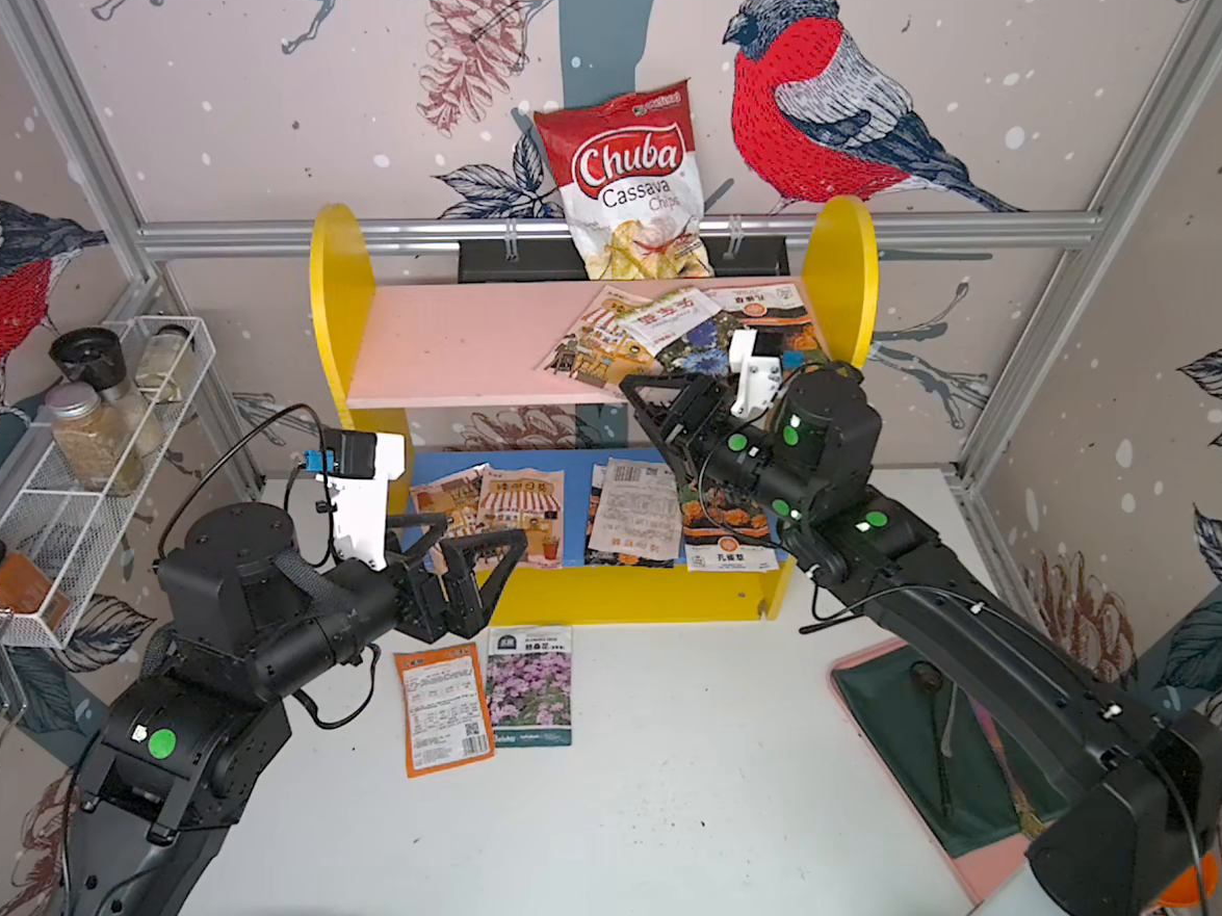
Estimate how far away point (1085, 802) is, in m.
0.436
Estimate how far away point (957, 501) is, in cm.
121.5
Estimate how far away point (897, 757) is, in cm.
91.2
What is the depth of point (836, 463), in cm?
54.7
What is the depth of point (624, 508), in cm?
99.0
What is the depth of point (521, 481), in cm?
101.1
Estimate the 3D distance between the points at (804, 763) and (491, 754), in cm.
38.1
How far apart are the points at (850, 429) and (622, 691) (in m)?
0.541
